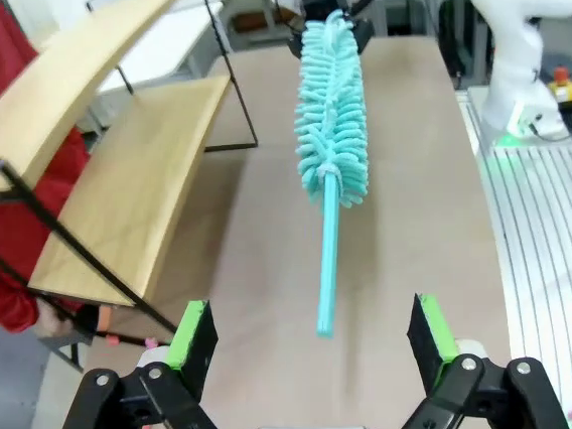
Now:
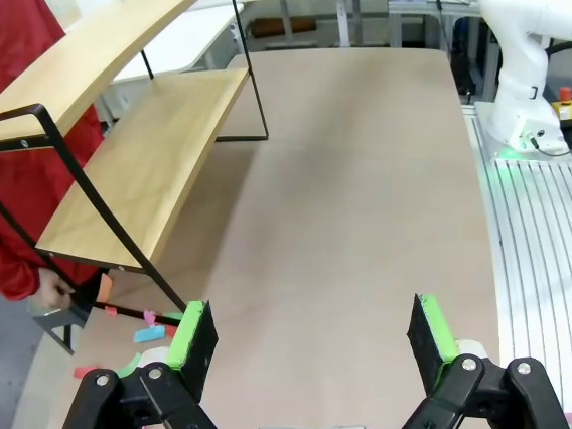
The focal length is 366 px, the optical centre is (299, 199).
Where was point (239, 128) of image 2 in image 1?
[226, 136]
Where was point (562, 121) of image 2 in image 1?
[560, 103]
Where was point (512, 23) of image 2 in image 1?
[506, 8]
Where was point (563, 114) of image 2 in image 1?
[560, 96]
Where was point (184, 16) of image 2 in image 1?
[164, 20]
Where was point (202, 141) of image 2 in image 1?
[188, 161]
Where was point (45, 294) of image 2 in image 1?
[46, 323]
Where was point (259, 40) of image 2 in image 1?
[243, 35]
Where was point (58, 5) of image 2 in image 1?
[37, 17]
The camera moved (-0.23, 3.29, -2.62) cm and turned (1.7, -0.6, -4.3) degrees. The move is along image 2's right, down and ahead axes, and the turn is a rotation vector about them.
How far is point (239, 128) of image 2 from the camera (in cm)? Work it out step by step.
In image 1: (226, 136)
Lens distortion: small
With the camera's turn undone = (226, 136) rotated by (-1.7, 0.6, 4.3) degrees = (235, 142)
Parallax in y = 142 − 128 = 14 px
Pixels from centre = 142 − 199 = -57 px
Depth = (focal length × move down − pixels from centre × move ahead) ÷ parallax = (366 × 3.29 − (-57) × (-2.62)) ÷ 14 = (1204.14 − 149.34) ÷ 14 = 1054.8 ÷ 14 = 75.3 cm
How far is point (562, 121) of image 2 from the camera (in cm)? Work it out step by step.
In image 1: (560, 103)
Lens distortion: too large to triangulate
Estimated depth ≈ 78.3 cm
